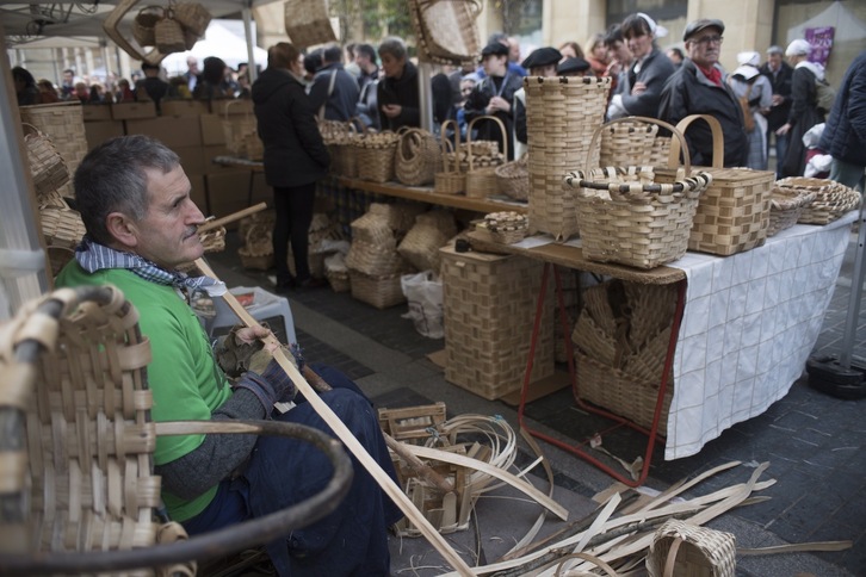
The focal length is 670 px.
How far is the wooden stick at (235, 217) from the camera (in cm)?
238.5
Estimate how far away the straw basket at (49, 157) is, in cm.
200.8
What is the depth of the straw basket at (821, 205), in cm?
290.0
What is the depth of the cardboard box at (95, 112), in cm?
698.4
